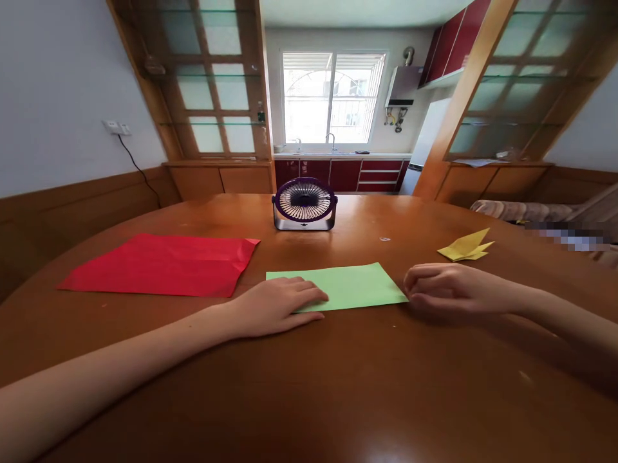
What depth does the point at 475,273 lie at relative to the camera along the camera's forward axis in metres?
0.259

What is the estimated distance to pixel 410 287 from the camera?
0.303 metres

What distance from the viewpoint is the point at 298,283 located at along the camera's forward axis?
27.5cm

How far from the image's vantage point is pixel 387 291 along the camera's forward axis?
0.323 metres

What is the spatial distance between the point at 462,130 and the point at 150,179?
2481 millimetres

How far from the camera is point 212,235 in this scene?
1.668ft

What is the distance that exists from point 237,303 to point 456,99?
7.757 feet

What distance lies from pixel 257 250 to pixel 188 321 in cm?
23.6

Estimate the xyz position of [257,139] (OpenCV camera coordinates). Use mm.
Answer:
(-442, -1050, 1749)

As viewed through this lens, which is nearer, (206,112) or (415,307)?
(415,307)

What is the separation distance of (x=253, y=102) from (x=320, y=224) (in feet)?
5.567

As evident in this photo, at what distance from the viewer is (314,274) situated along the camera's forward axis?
1.160ft

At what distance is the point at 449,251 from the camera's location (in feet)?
1.461

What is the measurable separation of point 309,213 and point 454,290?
0.365 m

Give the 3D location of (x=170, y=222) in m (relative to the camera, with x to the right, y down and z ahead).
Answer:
(-0.414, -0.036, 0.594)

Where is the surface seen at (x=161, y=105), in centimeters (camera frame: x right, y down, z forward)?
(-113.6, -128.4, 153.9)

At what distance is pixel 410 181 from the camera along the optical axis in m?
2.653

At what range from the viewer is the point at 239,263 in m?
0.394

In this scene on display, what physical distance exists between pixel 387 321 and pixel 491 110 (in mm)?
2381
